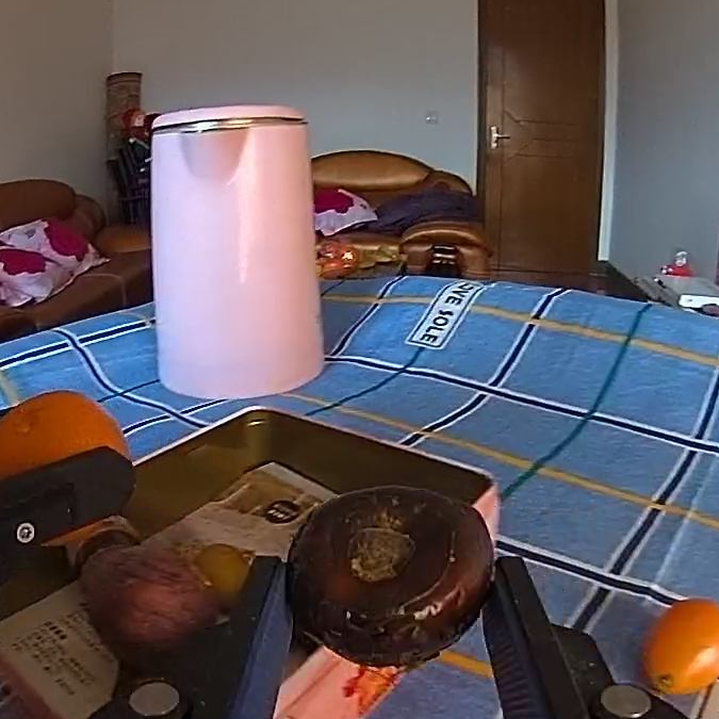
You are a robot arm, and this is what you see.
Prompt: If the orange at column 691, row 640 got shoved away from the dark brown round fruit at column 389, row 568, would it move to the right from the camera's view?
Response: yes

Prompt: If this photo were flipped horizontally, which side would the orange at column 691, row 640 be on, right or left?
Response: left

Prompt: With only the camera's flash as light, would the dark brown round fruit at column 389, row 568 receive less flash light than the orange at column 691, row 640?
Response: no

